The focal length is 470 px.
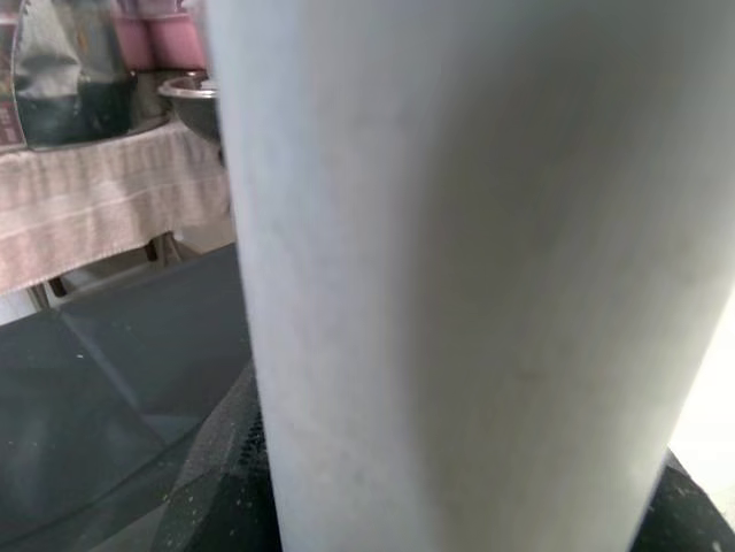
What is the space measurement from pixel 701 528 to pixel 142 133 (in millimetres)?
874

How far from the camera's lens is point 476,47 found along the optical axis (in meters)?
0.041

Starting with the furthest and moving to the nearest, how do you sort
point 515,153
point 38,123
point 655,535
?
point 38,123 → point 655,535 → point 515,153

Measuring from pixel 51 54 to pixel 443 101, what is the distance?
2.775 feet

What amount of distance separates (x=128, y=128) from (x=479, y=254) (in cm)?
85.7

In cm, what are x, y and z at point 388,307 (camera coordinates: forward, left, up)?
(5.0, -0.2, -0.4)

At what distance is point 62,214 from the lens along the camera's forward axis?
0.735 m

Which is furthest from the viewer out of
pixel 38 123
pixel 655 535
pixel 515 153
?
pixel 38 123

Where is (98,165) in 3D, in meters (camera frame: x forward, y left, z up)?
(0.748, 0.435, 0.169)

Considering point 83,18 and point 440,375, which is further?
point 83,18

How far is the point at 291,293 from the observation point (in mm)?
54

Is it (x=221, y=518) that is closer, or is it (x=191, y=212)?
(x=221, y=518)

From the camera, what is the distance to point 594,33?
40mm

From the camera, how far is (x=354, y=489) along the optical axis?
0.061 meters

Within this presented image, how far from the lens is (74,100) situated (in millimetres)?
703

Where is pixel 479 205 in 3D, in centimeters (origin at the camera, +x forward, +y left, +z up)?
(4.5, -1.1, 0.6)

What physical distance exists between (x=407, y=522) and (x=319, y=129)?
0.167 ft

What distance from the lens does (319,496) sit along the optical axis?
0.063 metres

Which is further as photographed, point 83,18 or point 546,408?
point 83,18

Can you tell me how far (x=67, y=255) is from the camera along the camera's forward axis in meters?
0.758

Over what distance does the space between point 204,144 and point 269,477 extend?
0.880 metres

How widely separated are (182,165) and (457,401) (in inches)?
34.89

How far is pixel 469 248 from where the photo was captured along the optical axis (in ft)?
0.151
